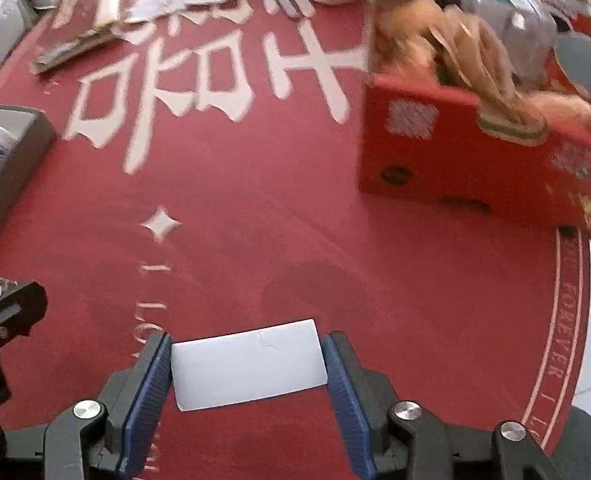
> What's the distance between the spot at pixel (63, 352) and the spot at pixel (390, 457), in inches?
8.6 inches
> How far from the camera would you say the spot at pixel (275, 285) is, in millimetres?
212 millimetres
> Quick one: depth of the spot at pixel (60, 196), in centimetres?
25.1 centimetres
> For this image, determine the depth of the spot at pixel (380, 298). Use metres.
0.205 metres
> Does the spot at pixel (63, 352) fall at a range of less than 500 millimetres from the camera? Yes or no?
yes
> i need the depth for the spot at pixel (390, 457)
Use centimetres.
6.5 centimetres
